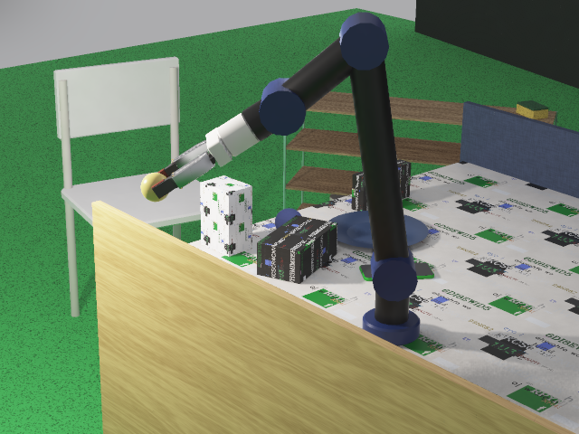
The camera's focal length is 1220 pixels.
### Tell me: pixel [256, 211] or the box seen at [226, 215], which is nearer the camera? Answer in a sentence.
The box seen at [226, 215] is closer.

### Determine whether pixel [175, 62] is positioned at a distance of less than 5 m from the camera.
yes

### Hey, which is nearer the camera, pixel [285, 101] or pixel [479, 296]? Tell me briefly.
Pixel [285, 101], it seems.

### Which lies at a shorter distance from the camera: pixel [385, 289] or pixel [238, 251]? Tell me briefly.
Pixel [385, 289], it seems.

### Let me know the depth of pixel [348, 213]. Use m. Tell me briefly.
3.0 m or so.

